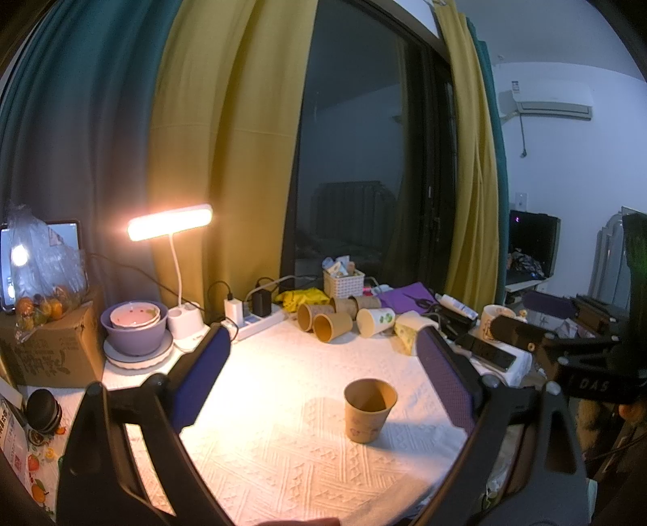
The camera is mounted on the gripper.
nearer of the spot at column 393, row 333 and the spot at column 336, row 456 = spot at column 336, row 456
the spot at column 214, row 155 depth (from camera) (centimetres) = 50.9
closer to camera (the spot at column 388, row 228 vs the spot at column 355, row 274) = spot at column 355, row 274
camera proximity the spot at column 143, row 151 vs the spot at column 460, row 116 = spot at column 143, row 151
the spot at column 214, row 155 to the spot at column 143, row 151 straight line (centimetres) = 18.0
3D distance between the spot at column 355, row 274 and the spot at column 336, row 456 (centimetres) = 53.9
